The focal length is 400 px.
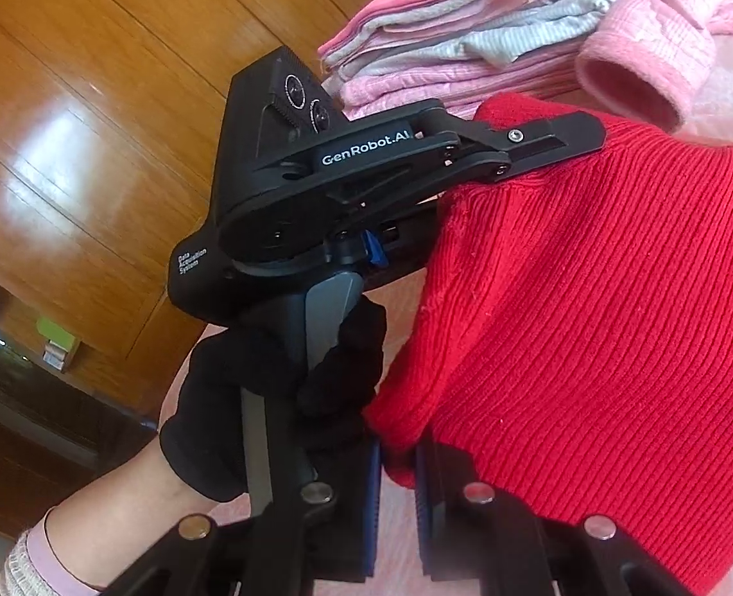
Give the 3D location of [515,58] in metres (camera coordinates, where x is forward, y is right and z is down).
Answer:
(0.347, 0.154, -0.263)

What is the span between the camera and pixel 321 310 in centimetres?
14.8

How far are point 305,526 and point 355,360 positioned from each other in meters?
0.084

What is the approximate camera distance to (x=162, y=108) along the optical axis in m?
1.325

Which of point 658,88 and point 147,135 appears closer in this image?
point 658,88

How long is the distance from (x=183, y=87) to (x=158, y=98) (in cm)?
11.9

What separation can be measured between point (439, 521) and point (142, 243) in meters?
1.669

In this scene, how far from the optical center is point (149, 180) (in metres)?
1.376

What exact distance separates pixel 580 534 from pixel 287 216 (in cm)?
11.3

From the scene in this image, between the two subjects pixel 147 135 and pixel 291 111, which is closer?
pixel 291 111

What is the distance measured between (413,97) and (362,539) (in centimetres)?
51.2

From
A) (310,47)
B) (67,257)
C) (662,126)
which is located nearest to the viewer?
(662,126)

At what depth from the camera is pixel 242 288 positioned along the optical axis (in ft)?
0.457

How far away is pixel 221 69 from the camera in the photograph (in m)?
1.412

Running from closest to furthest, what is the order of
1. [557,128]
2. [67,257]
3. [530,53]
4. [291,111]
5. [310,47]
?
[557,128] → [291,111] → [530,53] → [67,257] → [310,47]

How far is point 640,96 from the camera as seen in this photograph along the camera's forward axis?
10.59 inches

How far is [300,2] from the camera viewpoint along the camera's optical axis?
1497 mm

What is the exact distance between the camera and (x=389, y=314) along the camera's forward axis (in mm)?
371

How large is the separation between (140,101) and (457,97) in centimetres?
142.1

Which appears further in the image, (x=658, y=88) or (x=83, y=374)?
(x=83, y=374)

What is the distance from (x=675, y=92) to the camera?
224 millimetres

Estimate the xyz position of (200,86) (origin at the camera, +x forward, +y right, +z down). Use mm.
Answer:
(1388, -713, -897)

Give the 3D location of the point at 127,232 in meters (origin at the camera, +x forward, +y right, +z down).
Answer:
(1.373, -0.973, -0.275)
